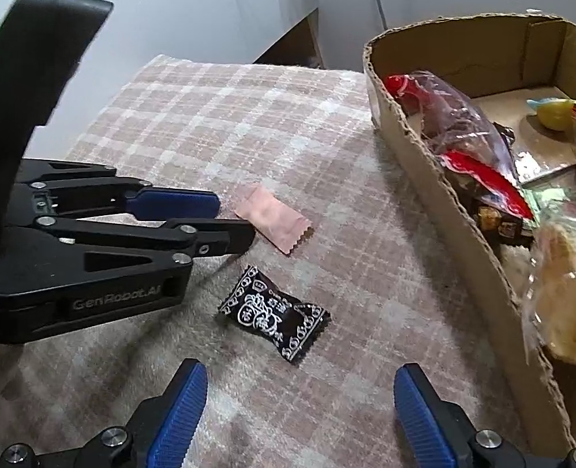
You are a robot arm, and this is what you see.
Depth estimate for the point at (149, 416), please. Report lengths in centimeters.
Approximately 8.1 centimeters

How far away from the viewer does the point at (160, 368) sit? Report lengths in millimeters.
Approximately 169 millimeters

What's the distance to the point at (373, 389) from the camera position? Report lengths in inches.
Approximately 5.5 inches

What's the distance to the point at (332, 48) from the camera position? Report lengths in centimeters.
Approximately 69.2 centimeters

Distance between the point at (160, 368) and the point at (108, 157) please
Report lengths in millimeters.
Approximately 202 millimeters

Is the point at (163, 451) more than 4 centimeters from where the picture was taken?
Yes

